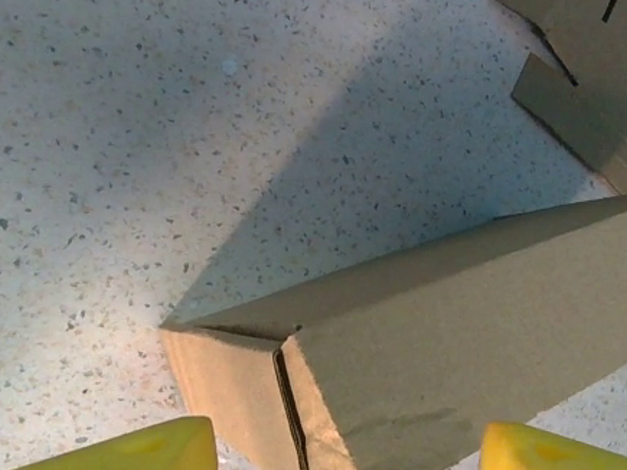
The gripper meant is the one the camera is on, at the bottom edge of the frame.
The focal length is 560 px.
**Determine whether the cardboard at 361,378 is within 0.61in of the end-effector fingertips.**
no

